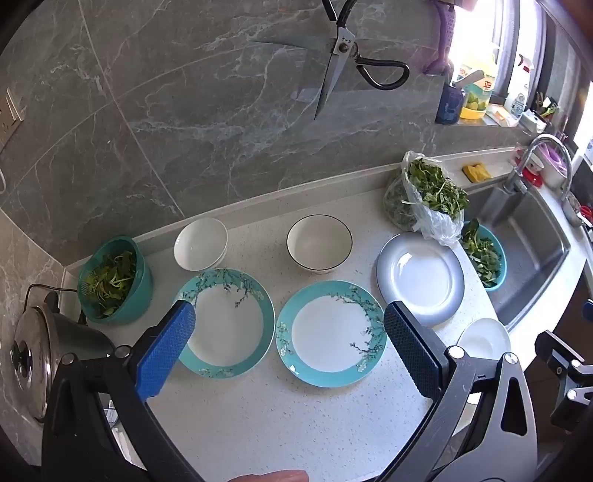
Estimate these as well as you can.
Question: I want to know how far the cream bowl at 318,241 is from the pale blue plate at 239,285.
Options: 17.6 cm | 25.6 cm
Answer: 17.6 cm

Question: What's the minimum gripper opening that fits around the cream bowl at 318,241?
Options: 11.6 cm | 23.7 cm
Answer: 11.6 cm

Question: Which has more distance from the camera: the pale blue plate at 239,285 or the round teal-rimmed ceramic plate at 330,330?
Options: the pale blue plate | the round teal-rimmed ceramic plate
Answer: the pale blue plate

Question: How far is the cream bowl at 318,241 from me, looking through this camera?
Options: 10.3 cm | 96.7 cm | 21.8 cm | 45.9 cm
Answer: 45.9 cm

